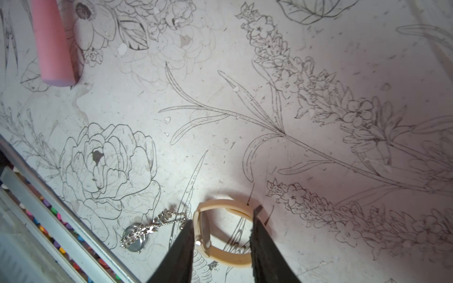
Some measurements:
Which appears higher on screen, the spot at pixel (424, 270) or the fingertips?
the fingertips
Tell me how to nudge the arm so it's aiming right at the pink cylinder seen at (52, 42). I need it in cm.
left by 17.3 cm, up by 9.8 cm
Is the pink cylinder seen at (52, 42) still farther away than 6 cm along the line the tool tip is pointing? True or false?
true
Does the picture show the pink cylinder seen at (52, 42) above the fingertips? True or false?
true
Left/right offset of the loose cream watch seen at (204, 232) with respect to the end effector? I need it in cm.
left by 1.7 cm
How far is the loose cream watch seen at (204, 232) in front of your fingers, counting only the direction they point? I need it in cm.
~3.2 cm
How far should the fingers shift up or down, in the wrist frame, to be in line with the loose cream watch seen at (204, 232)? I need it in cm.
down by 5.0 cm
